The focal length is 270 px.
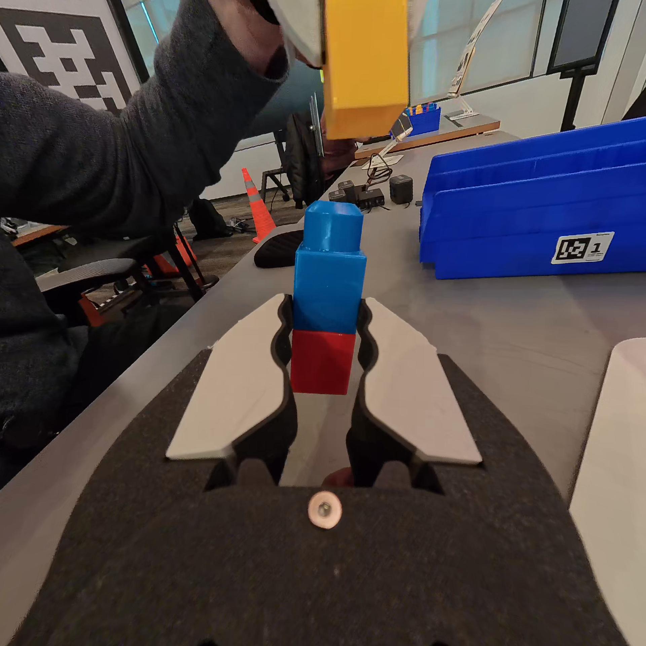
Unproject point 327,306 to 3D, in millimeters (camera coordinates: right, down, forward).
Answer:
(2, -8, 127)

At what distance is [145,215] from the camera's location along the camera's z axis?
353 mm

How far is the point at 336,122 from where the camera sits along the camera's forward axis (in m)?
0.12

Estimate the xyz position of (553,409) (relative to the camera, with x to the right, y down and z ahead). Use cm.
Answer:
(15.2, 5.7, 17.8)

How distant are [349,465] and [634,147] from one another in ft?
1.69

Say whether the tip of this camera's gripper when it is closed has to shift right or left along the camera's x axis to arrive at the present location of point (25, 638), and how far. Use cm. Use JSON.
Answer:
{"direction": "left", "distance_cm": 4.3}

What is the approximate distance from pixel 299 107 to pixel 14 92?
367.9 cm

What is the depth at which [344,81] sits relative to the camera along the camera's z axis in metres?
0.11

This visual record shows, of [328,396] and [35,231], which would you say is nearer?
[328,396]

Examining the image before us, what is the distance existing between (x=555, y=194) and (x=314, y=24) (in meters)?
0.24

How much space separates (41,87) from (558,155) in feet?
1.99

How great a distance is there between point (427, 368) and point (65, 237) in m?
2.74

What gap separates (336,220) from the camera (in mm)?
114

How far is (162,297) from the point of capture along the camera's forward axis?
219.5 cm

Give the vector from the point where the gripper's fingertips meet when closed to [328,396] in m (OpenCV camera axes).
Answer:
(0.004, 0.072, 0.081)

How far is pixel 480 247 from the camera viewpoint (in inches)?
11.22

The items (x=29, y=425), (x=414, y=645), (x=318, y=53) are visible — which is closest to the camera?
(x=414, y=645)

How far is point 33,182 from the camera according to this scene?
27.3cm

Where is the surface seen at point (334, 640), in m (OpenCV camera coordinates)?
(0.002, 0.043, 0.036)

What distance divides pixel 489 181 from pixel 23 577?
0.61 metres

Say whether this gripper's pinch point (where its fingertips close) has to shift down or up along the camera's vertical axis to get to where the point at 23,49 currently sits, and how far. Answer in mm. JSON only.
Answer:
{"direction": "up", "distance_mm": 450}

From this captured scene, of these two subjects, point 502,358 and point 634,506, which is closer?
point 634,506

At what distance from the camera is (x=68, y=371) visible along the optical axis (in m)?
0.32

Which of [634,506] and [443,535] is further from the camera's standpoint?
[634,506]

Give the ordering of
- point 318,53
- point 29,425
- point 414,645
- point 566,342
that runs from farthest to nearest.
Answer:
point 29,425 > point 566,342 > point 318,53 > point 414,645

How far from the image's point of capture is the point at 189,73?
9.77 inches

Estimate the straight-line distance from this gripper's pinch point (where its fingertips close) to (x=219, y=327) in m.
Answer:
0.24
